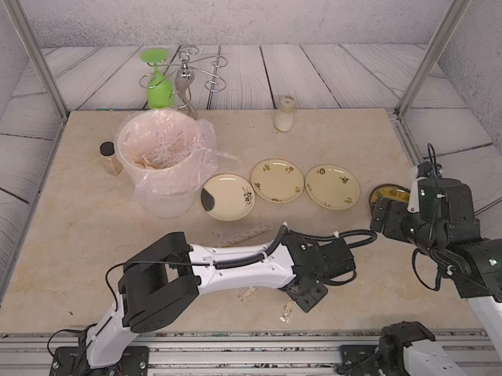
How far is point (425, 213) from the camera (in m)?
0.534
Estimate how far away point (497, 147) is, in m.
0.858
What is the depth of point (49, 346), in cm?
73.9
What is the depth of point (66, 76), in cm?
116.3
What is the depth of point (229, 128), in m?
1.195
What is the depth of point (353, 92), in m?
1.224
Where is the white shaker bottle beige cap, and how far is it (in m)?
(285, 121), 1.170 m
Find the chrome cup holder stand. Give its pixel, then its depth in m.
(186, 68), 0.925 m
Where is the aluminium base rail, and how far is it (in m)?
(203, 362), 0.759 m
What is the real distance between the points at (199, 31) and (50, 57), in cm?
46.9
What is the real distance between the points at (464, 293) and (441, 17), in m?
0.826
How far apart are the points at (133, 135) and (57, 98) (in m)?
0.475
